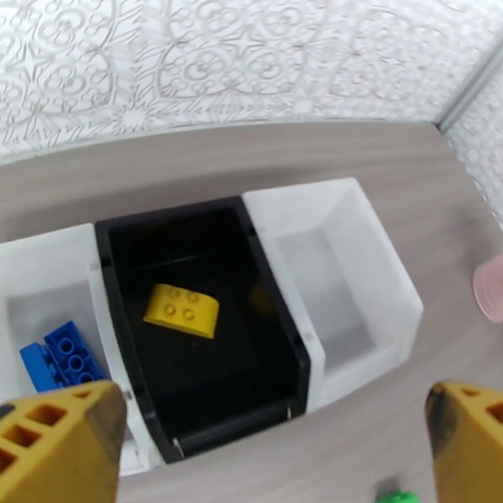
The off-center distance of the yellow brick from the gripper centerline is 7.5 cm to the left.
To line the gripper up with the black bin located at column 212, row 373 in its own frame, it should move 5.0 cm to the left and 14.3 cm down.
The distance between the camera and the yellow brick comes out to 27.5 cm.
